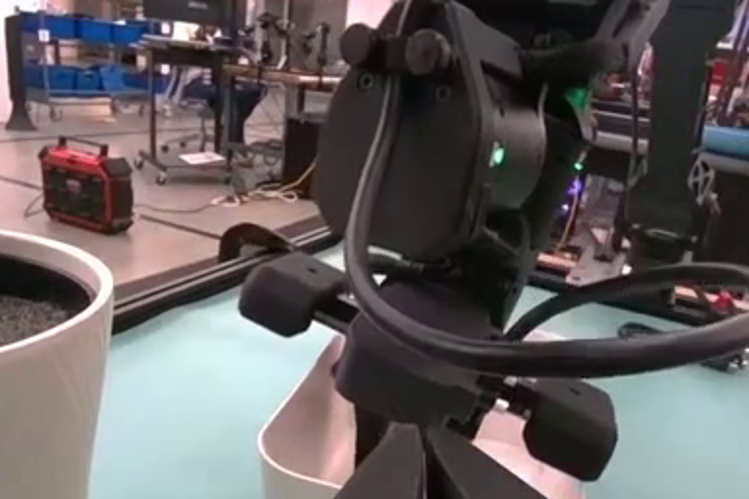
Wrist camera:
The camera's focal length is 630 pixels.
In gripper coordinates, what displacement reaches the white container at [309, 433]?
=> left by 4.2 centimeters; down by 10.2 centimeters; forward by 19.8 centimeters
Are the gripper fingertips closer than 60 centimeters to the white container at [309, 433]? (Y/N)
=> Y
